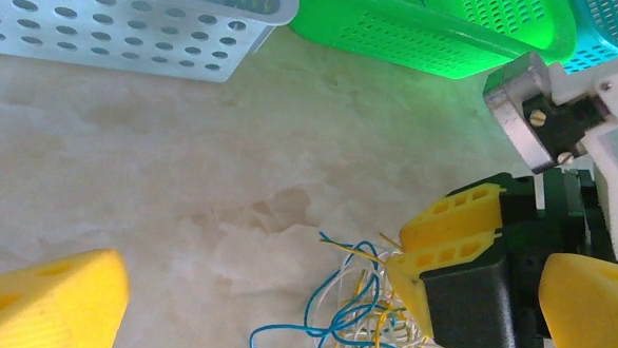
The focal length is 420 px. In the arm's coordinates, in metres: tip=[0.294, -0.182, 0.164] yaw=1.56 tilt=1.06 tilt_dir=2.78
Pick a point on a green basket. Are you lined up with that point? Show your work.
Green basket: pixel (498, 7)
Where the gripper would land if lowered vertically: (177, 312)
Offset right in the image ≈ 0.232 m
Offset up in the image ≈ 0.270 m
Image right, in the arm's axes = (cos(yaw), sin(yaw)) = (cos(1.56), sin(1.56)) = (0.011, 1.000)
Image up, in the arm's axes = (-sin(yaw), cos(yaw)) = (-1.000, 0.011)
Move = offset right × image right + offset up × image up = 0.232 × (0.011, 1.000) + 0.270 × (-1.000, 0.011) = (-0.267, 0.235) m
Target = tip + move = (0.294, -0.182) + (-0.267, 0.235) = (0.027, 0.053) m
Distance to move = √((-0.267)² + 0.235²) = 0.356 m
Lined up (within 0.02 m)? 0.356 ≥ 0.02, so no
